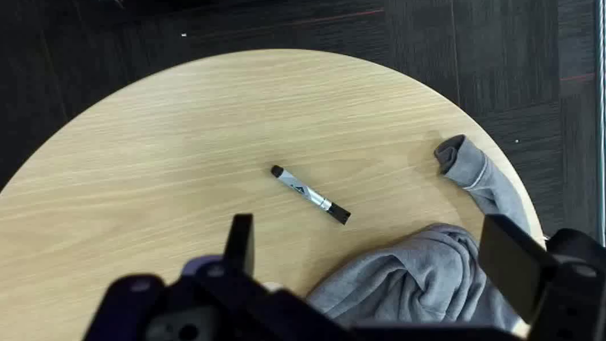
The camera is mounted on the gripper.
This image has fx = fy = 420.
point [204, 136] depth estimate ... 55.1 centimeters.
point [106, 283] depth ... 55.1 centimeters.
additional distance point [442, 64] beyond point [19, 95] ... 28.5 centimeters.
